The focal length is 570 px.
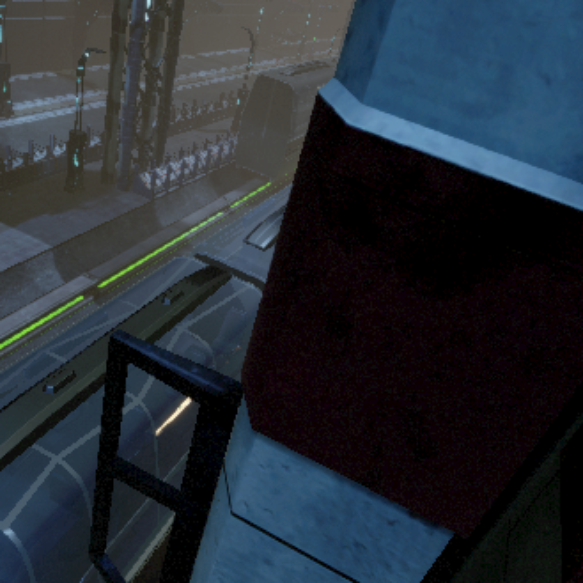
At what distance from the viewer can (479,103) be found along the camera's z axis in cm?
136

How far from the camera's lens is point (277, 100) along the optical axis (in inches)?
1115

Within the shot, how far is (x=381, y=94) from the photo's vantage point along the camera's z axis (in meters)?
1.43

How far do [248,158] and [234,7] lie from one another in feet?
104

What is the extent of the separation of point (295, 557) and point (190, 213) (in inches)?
942

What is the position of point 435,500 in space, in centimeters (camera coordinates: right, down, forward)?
(47, 69, 182)

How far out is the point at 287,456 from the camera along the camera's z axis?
2.03 metres

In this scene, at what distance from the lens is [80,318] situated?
60.3 ft

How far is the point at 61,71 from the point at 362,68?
40720mm

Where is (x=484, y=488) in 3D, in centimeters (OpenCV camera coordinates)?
(59, 61, 173)

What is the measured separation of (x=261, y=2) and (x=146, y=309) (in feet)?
191

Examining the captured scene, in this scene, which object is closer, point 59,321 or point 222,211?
point 59,321

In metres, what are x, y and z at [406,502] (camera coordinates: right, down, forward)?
(0.38, 0.71, 1.87)

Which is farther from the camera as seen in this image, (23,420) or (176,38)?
(176,38)

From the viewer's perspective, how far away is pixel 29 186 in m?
22.7

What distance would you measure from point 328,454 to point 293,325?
49cm

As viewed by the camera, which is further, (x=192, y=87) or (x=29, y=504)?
(x=192, y=87)

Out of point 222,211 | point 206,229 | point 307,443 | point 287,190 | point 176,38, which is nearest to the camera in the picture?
point 307,443

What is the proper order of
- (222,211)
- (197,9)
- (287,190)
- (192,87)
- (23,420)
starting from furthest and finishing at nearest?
(197,9) > (192,87) > (287,190) > (222,211) > (23,420)

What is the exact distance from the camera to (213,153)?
29.8 meters

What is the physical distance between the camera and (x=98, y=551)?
3.46m

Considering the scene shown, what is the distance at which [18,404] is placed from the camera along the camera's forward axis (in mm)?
6835

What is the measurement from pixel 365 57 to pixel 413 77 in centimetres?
15
